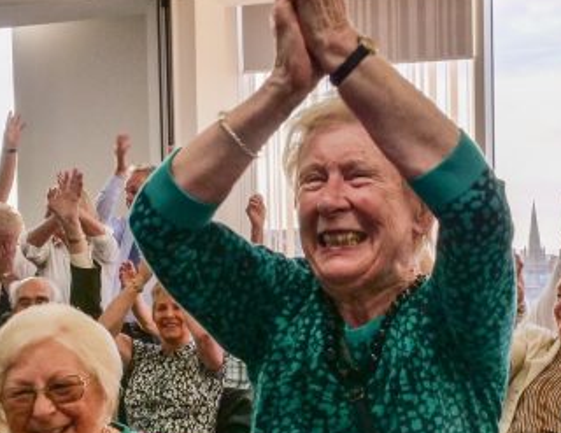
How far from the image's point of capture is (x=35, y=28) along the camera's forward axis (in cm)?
961

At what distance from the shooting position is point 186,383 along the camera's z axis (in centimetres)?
515

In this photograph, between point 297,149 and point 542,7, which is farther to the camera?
point 542,7

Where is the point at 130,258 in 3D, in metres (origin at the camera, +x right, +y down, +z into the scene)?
(-0.90, 0.25, 8.01)

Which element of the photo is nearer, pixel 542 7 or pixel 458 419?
pixel 458 419

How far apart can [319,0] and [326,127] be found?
0.62 ft

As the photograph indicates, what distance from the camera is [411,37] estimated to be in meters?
9.46

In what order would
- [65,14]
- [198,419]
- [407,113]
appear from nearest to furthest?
[407,113], [198,419], [65,14]

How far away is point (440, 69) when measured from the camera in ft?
30.9

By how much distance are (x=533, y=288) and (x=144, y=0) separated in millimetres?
3323

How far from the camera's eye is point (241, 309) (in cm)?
151

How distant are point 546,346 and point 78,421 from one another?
2603 millimetres

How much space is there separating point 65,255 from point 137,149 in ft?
7.00

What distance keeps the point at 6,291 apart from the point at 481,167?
4.94m

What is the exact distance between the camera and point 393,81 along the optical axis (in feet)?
4.24

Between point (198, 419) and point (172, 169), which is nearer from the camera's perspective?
point (172, 169)

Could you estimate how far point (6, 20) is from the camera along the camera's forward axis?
9.15m

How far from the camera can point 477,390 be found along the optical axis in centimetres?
141

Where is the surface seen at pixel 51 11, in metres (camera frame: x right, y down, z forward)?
(-1.56, -1.40, 9.11)

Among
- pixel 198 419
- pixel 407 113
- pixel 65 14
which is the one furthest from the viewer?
pixel 65 14

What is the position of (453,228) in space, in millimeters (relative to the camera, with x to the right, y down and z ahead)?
(167, 12, 1306)

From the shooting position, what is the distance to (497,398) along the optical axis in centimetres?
143

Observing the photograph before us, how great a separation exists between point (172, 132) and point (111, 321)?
3742mm
